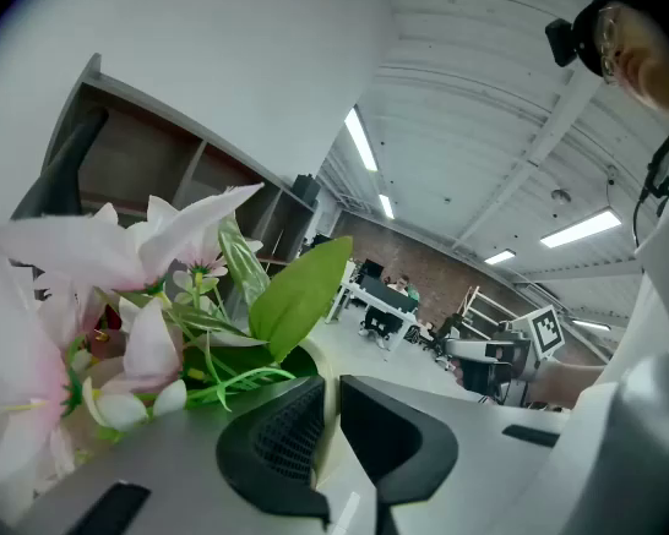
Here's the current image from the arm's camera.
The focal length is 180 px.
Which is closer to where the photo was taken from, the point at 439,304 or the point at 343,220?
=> the point at 439,304
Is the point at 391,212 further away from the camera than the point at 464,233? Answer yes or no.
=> yes
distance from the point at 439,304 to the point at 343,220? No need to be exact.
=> ~360 centimetres
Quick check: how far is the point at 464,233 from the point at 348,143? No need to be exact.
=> ~298 centimetres
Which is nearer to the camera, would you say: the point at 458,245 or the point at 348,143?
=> the point at 348,143
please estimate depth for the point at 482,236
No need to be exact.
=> ~336 centimetres
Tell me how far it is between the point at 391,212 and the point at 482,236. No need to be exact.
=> ~216 centimetres
